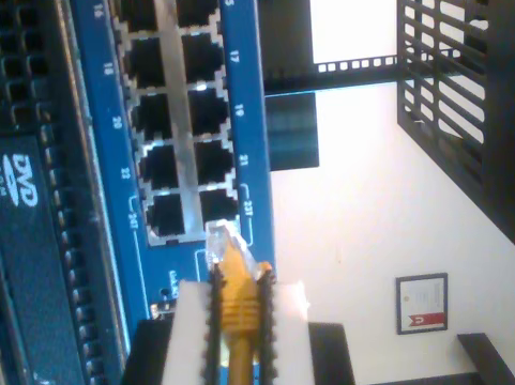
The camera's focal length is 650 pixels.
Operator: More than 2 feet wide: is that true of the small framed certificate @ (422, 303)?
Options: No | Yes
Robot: No
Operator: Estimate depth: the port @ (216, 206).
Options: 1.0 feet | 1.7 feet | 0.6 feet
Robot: 0.6 feet
